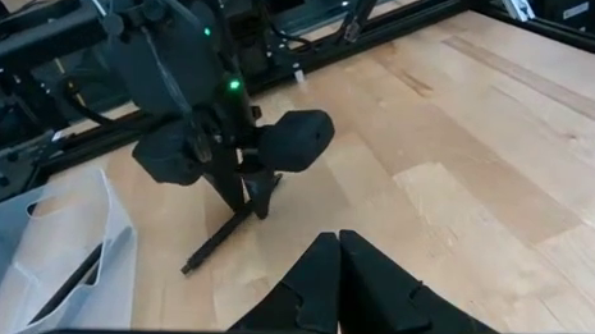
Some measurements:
(1) Camera distance of point x=325, y=256? Roughly is fine.
Solution: 86 mm
(2) Please determine how far apart point x=541, y=133 and point x=1, y=155 are. Roughly is fine.
Solution: 3177 mm
(3) Point x=0, y=149 vs point x=317, y=250: is the first one nearer the camera?
Solution: No
(4) Find the depth of point x=541, y=133. Roughly is fine.
Solution: 374 mm
(5) What is the depth value of point x=1, y=155? Roughly is fine.
Solution: 2699 mm
(6) Is point x=19, y=67 less than 600 mm away from where the picture was taken?
Solution: No
